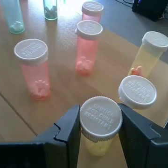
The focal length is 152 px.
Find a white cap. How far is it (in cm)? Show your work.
Pixel: (100, 126)
Edges: (97, 96), (104, 140)
Size in pixels = √((104 - 97)² + (140 - 96)²) = 45 px
Physical size ≈ 2.6 cm
Distance = focal length × physical size / size in pixels = 152 × 2.6 / 45 = 8.8 cm
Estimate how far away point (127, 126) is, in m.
0.080
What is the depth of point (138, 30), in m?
2.166
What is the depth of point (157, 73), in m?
0.210
